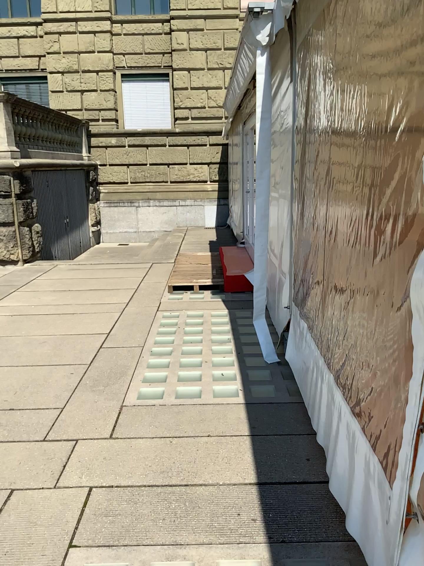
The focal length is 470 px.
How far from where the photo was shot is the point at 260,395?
11.0ft

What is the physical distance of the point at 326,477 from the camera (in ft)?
7.95

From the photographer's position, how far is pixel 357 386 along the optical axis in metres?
2.05

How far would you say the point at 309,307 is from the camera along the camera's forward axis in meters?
3.13

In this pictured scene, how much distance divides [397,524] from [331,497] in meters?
0.94

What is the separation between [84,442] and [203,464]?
0.76m

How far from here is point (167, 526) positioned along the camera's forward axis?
2.10m

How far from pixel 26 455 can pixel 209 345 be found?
2.04 m

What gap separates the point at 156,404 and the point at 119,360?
0.90 metres

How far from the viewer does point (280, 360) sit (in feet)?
12.9

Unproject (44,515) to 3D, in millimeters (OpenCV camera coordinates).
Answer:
(-780, 1113, 2197)

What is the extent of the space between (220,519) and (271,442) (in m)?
0.70

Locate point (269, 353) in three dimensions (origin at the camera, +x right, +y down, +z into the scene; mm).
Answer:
(507, 668, 4082)

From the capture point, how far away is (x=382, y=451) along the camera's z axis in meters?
2.03

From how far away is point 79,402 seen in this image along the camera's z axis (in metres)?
3.29

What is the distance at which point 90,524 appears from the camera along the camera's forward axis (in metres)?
2.13

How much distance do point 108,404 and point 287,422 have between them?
4.02 feet

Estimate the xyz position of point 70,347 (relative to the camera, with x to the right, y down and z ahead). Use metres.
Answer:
(-1.30, 0.65, 4.34)
